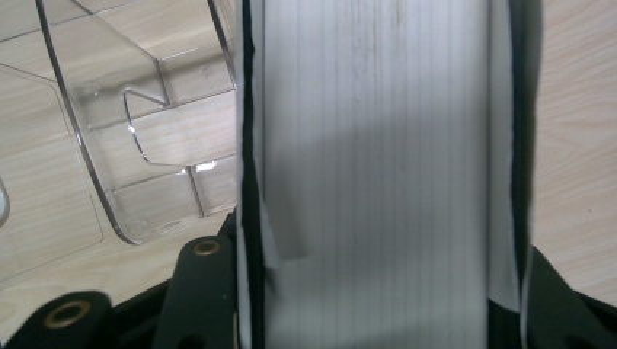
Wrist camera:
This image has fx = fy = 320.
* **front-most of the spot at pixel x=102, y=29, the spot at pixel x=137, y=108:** The spot at pixel x=102, y=29.
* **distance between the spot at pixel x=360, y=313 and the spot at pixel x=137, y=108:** 0.275 m.
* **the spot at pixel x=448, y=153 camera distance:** 0.066 m.
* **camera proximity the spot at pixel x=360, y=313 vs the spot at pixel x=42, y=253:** The spot at pixel x=360, y=313.
